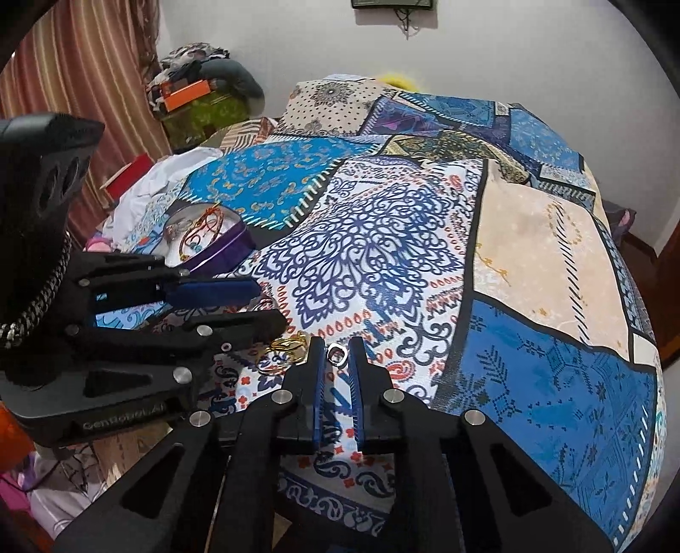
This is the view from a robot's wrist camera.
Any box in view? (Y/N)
Y
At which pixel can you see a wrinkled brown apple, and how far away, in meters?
not visible
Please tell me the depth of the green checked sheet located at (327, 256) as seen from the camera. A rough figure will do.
can't see any green checked sheet
